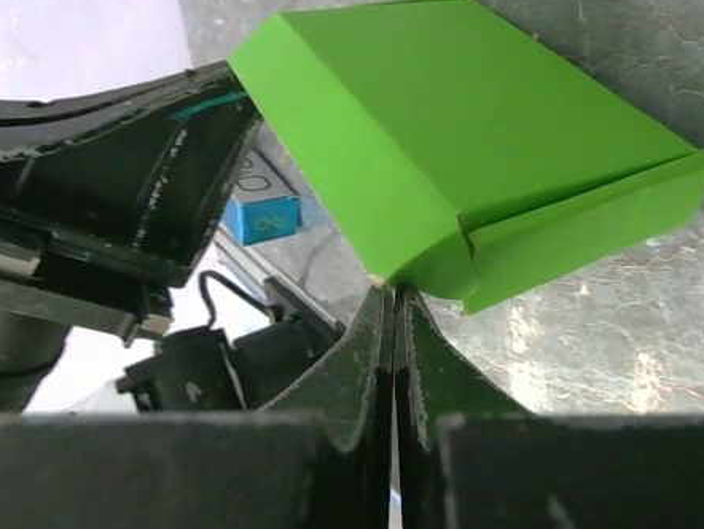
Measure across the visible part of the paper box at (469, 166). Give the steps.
Actual size: about 13.0 cm
Opposite edges: (257, 31), (606, 254)
Size in the image = sqrt((606 - 257)^2 + (254 - 31)^2) = 414 px
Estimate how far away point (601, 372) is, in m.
0.244
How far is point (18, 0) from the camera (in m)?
0.612
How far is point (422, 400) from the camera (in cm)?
7.9
